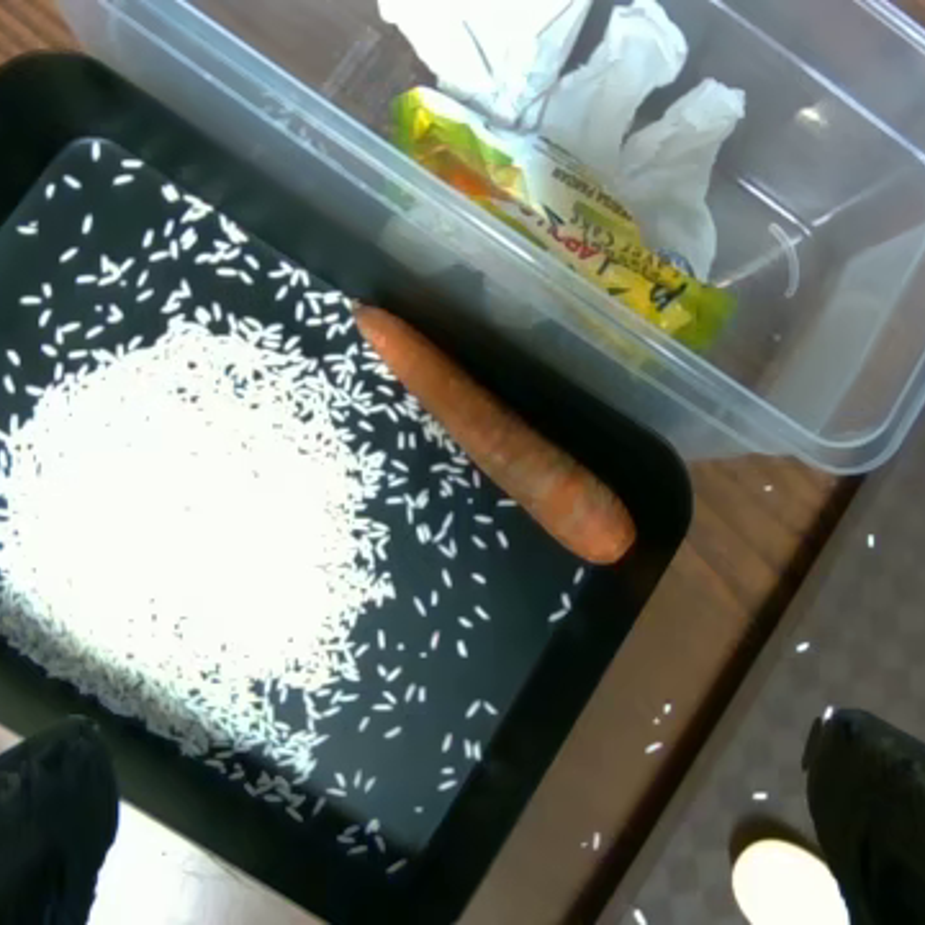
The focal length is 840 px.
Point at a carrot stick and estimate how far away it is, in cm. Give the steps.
Pixel: (538, 474)
Edges: (357, 320), (625, 549)
Span in the image = √((625 - 357)² + (549 - 320)²) = 353 px
Actual span ≈ 12.6 cm
Depth = focal length · actual span / span in the image = 840 · 12.6 / 353 = 30.0 cm
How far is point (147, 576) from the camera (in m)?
0.29
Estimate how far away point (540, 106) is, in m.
0.31
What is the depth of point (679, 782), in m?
0.31
